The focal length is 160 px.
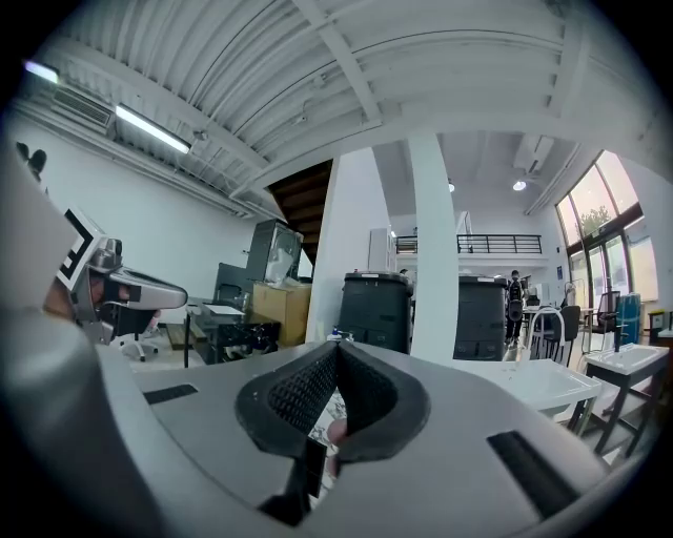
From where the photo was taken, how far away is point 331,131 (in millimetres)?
1566

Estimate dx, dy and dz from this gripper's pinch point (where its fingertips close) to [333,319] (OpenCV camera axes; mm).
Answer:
(-31, 504, 1435)

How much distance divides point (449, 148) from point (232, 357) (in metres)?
5.766

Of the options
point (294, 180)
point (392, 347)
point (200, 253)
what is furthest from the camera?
point (200, 253)

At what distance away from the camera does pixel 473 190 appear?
4.070 metres

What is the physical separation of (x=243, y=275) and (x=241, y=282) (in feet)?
0.459

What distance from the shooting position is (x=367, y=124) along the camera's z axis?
1228 mm

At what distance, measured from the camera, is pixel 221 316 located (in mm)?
968

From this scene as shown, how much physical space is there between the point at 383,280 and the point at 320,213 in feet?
5.875

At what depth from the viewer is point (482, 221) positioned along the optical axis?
472.0 cm

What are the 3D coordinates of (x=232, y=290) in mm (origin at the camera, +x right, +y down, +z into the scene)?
(-2152, 537, 2903)

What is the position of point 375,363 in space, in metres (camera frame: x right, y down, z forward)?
(0.021, 0.053, 0.077)

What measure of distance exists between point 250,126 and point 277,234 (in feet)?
4.881

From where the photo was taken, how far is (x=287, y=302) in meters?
1.212

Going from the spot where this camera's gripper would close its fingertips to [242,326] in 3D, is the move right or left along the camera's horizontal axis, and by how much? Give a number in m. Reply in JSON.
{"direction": "left", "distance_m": 0.630}

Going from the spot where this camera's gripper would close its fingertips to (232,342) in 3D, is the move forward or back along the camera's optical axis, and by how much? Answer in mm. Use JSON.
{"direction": "forward", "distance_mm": 756}

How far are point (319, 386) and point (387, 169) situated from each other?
4.944 meters

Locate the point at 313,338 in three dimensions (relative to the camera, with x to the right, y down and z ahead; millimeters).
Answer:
(-203, 636, 1275)

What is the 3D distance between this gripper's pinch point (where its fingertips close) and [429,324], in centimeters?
80.8

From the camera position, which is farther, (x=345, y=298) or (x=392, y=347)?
(x=345, y=298)

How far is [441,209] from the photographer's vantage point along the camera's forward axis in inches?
31.32

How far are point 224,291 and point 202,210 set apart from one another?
1.867 meters

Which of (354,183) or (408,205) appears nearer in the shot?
(354,183)

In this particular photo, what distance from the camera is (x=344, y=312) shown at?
129.4 cm

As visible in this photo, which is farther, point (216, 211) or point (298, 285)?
point (216, 211)

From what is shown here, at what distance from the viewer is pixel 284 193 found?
2603 mm

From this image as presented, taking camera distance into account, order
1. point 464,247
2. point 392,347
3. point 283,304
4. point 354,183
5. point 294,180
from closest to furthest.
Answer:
point 392,347 < point 283,304 < point 354,183 < point 294,180 < point 464,247
